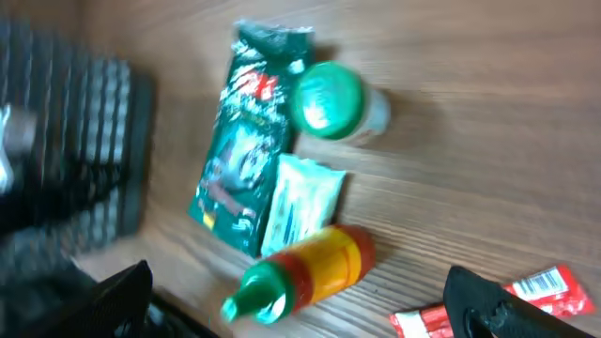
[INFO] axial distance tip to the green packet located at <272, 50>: 33.3 cm
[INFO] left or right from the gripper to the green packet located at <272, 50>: Left
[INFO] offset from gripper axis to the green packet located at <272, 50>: 3.3 cm left; 4.7 cm up
